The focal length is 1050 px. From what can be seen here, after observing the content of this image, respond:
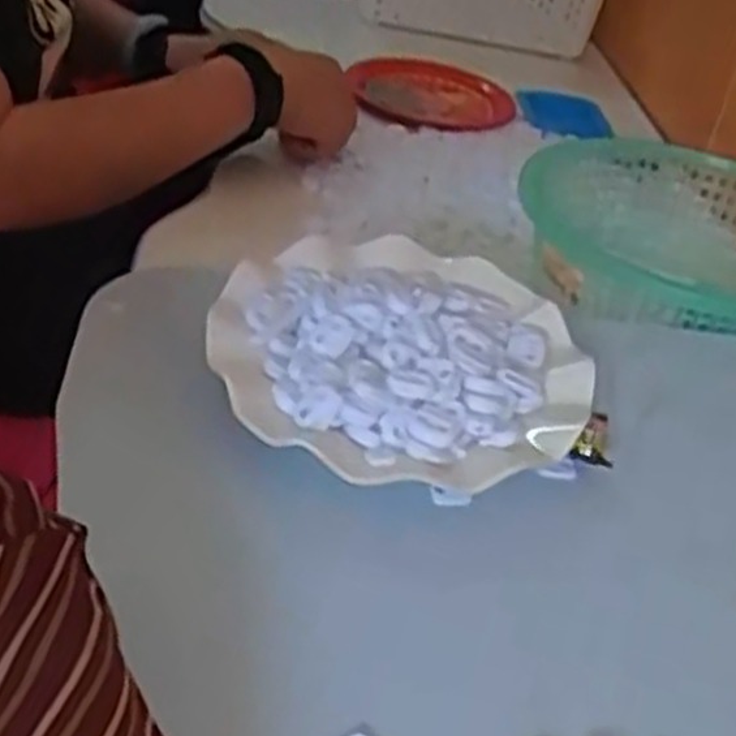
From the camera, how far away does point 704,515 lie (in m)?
0.49

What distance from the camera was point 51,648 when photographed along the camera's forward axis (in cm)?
30.8

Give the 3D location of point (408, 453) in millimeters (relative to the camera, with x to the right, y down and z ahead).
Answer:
(18, 37, 456)

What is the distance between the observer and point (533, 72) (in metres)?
1.30

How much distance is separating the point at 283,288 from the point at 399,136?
48.5 cm

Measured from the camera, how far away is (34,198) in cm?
74.9

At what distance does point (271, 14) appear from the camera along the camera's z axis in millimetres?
1208

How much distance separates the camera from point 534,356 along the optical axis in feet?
1.71

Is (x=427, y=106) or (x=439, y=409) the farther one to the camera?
(x=427, y=106)

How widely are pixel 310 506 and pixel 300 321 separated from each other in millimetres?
116

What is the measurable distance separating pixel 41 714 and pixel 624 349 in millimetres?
373

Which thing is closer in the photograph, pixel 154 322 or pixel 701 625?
pixel 701 625

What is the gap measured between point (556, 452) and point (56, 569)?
0.23 meters

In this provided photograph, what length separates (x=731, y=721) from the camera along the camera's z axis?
1.292 ft

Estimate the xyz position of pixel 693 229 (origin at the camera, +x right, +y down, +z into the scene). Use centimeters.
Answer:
(25.8, -10.9, 82.2)

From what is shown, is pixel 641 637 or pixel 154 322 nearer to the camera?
pixel 641 637

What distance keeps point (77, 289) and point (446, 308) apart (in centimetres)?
32.3

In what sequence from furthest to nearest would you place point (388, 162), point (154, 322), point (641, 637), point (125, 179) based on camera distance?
point (388, 162) > point (125, 179) > point (154, 322) > point (641, 637)

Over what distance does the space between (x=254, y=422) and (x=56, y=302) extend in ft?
1.15

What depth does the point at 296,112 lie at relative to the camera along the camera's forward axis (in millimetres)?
884

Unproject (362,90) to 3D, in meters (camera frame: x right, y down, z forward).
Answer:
(-0.005, -0.272, 1.024)

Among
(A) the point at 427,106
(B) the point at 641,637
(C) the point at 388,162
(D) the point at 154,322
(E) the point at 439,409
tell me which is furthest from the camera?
(A) the point at 427,106

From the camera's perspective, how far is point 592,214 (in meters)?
0.86
